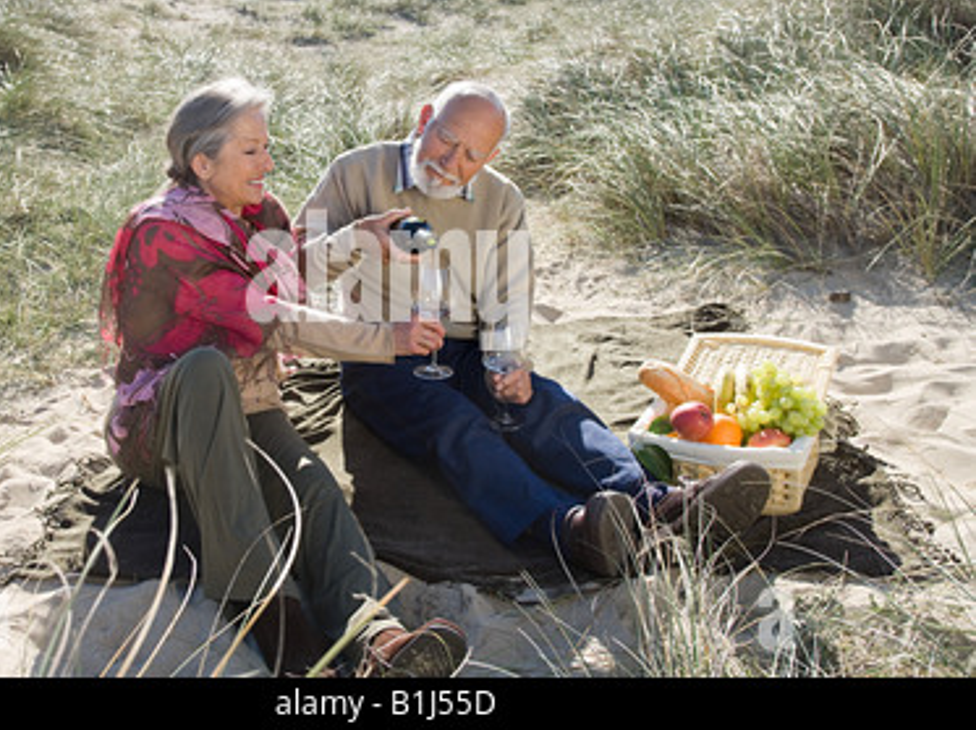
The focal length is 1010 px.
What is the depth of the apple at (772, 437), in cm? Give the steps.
Edge pixels: (746, 440), (792, 439)
Real span ≈ 15.0 cm
Apparent span = √((792 - 746)² + (440 - 439)²) = 46 px
Distance = focal length · real span / apparent span = 1010 · 15.0 / 46 = 329.3 cm
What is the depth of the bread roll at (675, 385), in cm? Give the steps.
Edge pixels: (639, 368), (711, 409)
Real span ≈ 29.0 cm
Apparent span = √((711 - 639)² + (409 - 368)²) = 83 px
Distance = focal length · real span / apparent span = 1010 · 29.0 / 83 = 352.9 cm
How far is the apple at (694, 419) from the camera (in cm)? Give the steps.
Edge pixels: (669, 421), (714, 421)
Real span ≈ 14.9 cm
Apparent span = 714 - 669 = 45 px
Distance = focal length · real span / apparent span = 1010 · 14.9 / 45 = 334.4 cm
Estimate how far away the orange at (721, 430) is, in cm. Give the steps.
Edge pixels: (704, 438), (744, 437)
Real span ≈ 13.3 cm
Apparent span = √((744 - 704)² + (438 - 437)²) = 40 px
Distance = focal length · real span / apparent span = 1010 · 13.3 / 40 = 335.8 cm
